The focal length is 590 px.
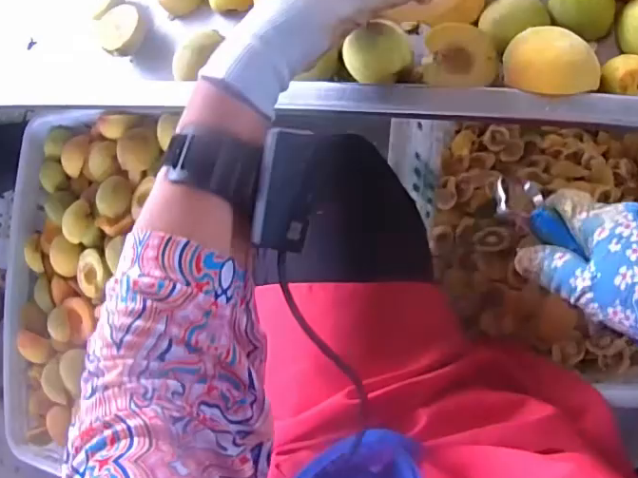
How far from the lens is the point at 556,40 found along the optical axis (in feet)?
1.169

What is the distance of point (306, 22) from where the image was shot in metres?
0.342

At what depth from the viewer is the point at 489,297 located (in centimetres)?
62.4

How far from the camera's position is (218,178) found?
338 millimetres

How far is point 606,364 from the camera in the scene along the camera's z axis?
0.551 meters

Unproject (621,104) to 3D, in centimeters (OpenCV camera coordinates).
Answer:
(19.6, -8.6, 33.6)

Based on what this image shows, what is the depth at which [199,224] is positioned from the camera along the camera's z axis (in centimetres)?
33.2

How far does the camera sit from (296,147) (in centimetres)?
32.9

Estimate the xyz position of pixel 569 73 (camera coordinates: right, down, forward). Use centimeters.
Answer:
(16.7, -11.0, 35.4)

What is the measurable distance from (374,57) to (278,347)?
0.248 metres

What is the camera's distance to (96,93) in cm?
63.1

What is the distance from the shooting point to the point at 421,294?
0.487m

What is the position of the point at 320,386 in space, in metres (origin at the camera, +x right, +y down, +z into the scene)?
(-0.001, 0.119, 0.461)
